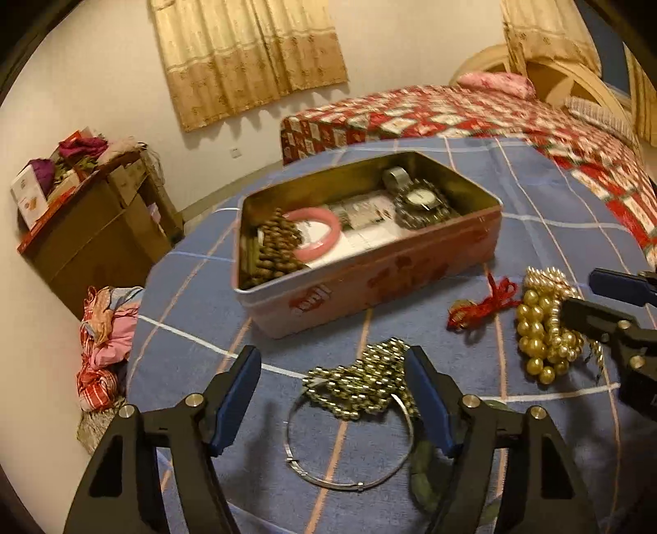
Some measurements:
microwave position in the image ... Not in view.
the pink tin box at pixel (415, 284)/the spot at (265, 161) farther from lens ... spot at (265, 161)
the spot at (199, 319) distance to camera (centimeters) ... 19
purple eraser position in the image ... No purple eraser in view.
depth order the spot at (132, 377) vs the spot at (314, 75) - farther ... spot at (314, 75)
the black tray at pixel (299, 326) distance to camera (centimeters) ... Black tray not found.
